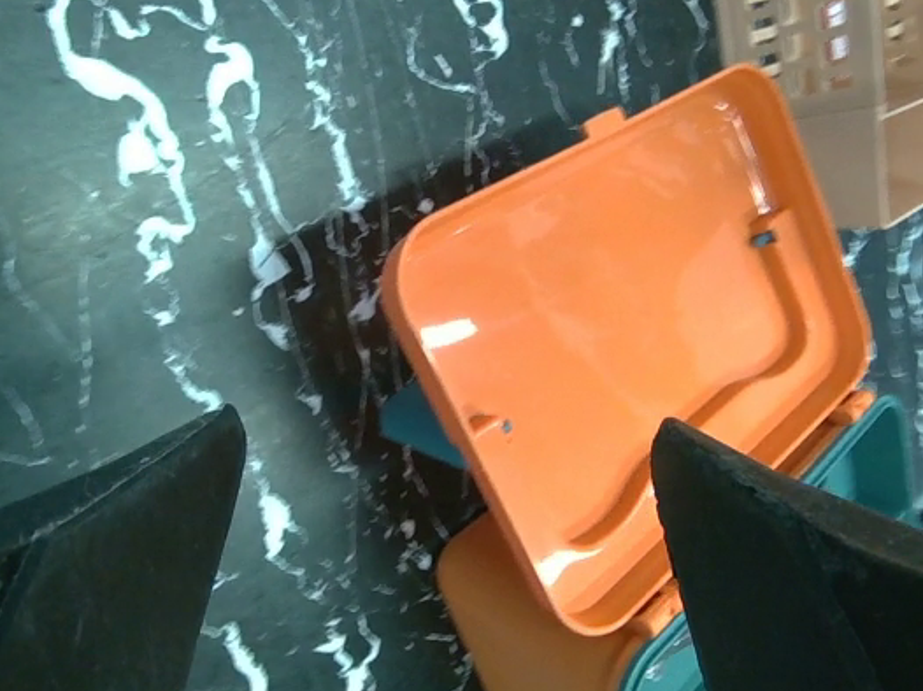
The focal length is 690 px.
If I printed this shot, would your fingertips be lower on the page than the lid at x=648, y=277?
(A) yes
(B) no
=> (A) yes
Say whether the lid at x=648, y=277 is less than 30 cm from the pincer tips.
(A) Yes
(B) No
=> (A) Yes
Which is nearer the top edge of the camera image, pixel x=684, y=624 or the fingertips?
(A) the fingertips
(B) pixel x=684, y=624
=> (A) the fingertips
